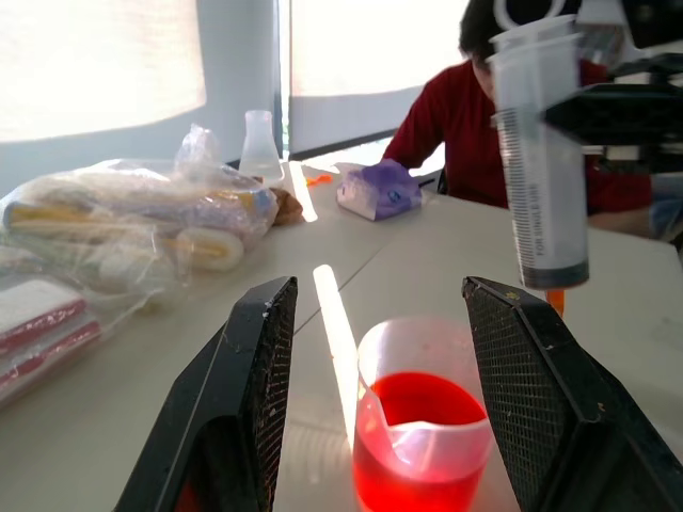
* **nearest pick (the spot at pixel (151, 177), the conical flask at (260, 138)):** The spot at pixel (151, 177)
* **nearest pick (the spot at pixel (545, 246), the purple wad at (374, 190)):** The spot at pixel (545, 246)
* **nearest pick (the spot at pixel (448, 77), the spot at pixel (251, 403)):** The spot at pixel (251, 403)
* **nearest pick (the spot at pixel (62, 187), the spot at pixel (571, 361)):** The spot at pixel (571, 361)
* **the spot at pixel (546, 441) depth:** 65 millimeters
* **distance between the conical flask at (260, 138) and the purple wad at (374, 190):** 245 millimeters
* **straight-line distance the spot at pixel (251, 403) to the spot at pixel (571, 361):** 49 millimeters
